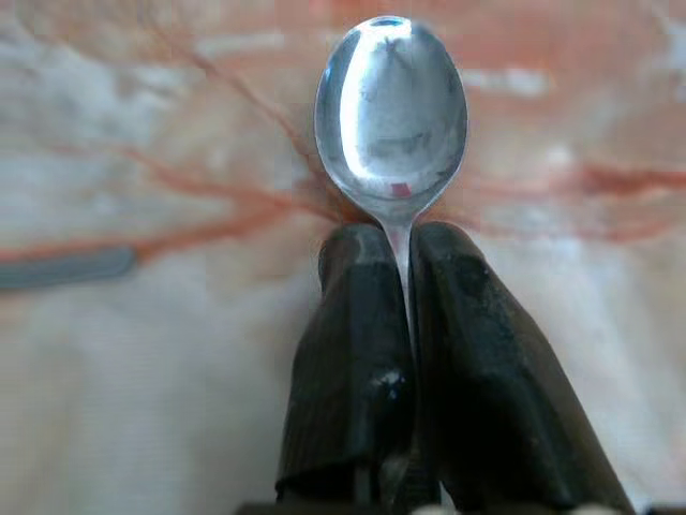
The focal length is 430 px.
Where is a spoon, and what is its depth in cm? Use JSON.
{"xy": [392, 107], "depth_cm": 12.7}
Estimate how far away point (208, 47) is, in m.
0.178
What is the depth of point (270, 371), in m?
0.104
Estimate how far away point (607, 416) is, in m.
0.093
